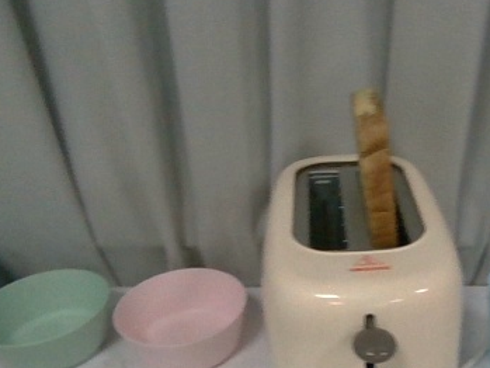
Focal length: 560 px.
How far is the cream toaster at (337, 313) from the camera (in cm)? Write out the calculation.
Real size ≈ 12.0 cm
Opposite edges: (264, 313), (461, 313)
Apparent size = 461 − 264 = 197 px
Depth = focal length × real size ÷ apparent size = 560 × 12.0 ÷ 197 = 34.1 cm
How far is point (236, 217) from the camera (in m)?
0.535
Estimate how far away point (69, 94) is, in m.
0.472
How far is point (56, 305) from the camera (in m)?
0.556
